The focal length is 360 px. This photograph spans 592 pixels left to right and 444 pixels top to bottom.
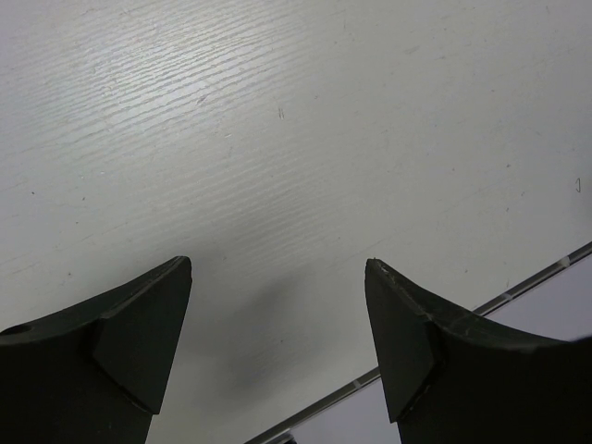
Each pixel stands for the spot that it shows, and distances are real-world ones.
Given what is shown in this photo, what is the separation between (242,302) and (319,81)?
152 mm

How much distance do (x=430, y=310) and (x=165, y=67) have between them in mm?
193

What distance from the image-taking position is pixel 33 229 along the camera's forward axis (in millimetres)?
202

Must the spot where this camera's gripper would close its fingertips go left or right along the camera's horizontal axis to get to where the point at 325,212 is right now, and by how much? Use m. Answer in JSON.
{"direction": "right", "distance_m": 0.030}

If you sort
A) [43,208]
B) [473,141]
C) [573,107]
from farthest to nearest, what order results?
[573,107], [473,141], [43,208]

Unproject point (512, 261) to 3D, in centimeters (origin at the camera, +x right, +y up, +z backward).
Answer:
(18.8, -3.0, -30.1)

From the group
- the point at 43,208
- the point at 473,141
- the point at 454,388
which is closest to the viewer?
the point at 454,388

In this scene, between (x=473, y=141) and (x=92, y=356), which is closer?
(x=92, y=356)

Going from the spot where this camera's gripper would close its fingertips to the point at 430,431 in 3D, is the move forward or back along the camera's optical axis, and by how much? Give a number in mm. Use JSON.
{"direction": "back", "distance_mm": 67}

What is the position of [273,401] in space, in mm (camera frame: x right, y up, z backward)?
(-11, -128, -262)

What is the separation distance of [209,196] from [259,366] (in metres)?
0.12

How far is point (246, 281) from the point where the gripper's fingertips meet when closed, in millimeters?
96

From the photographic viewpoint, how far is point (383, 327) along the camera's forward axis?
11.8 centimetres

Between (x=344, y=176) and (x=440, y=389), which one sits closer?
(x=440, y=389)

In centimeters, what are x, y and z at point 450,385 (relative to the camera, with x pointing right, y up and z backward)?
(3.1, -3.1, -6.9)

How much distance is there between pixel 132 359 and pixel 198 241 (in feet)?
0.44

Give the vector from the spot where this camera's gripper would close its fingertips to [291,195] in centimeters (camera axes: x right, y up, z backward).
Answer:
(0.7, 3.6, -9.0)

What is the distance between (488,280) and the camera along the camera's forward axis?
0.977 feet

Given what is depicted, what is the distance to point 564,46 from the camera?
28.0cm

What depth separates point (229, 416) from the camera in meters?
0.25

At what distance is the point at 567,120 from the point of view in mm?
292

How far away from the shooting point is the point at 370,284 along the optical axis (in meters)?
0.14

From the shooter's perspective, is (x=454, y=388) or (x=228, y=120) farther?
(x=228, y=120)

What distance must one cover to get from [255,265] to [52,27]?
0.17m

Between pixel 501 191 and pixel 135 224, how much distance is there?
27.1 cm

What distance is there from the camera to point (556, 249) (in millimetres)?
313

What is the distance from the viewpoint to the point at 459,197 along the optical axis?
0.905 ft
